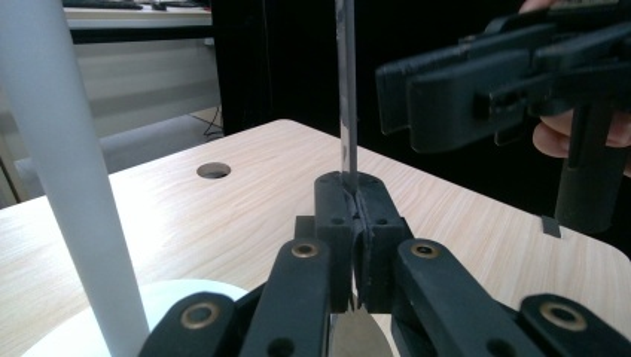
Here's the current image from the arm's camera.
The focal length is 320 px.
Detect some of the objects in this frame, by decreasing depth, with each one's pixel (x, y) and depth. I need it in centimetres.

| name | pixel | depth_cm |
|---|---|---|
| white plate | [79, 335] | 24.2 |
| white pole | [42, 82] | 9.1 |

